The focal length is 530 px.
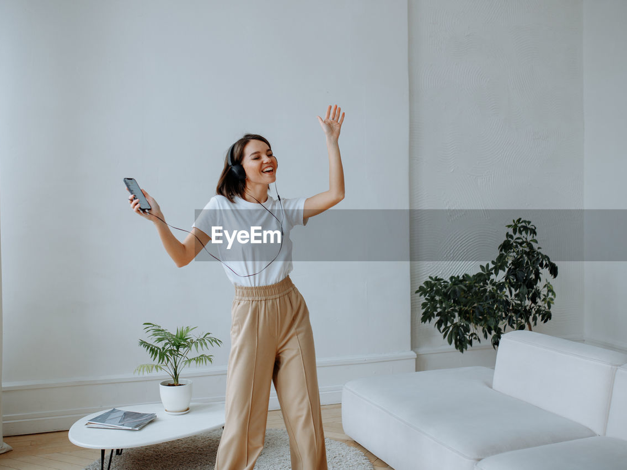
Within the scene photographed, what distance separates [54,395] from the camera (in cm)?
310

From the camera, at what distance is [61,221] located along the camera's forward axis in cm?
314

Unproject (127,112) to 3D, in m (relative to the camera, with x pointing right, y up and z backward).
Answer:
(-1.15, 0.76, -3.25)

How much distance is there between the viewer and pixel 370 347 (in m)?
3.67

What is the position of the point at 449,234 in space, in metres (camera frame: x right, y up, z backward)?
(1.01, 0.00, -3.98)

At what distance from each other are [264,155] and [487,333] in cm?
260

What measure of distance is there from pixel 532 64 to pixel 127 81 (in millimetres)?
3054

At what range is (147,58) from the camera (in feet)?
10.8

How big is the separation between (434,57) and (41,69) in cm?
265

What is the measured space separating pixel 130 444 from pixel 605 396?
189cm

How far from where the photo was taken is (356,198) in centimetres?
365

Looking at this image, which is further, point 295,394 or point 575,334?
point 575,334

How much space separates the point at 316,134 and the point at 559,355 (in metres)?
2.05

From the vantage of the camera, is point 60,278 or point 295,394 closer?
point 295,394

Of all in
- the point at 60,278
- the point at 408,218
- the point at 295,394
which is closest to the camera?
the point at 295,394

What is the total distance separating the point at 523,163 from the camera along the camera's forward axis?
419 centimetres

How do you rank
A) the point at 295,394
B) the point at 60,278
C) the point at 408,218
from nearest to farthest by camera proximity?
the point at 295,394 < the point at 60,278 < the point at 408,218

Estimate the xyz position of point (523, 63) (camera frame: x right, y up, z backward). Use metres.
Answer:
(1.63, 1.34, -4.19)

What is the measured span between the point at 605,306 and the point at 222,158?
3.16 m

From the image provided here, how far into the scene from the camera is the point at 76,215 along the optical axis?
10.4 feet

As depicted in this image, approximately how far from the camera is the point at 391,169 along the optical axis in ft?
12.2

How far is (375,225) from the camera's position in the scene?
12.1 feet

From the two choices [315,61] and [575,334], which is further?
[575,334]
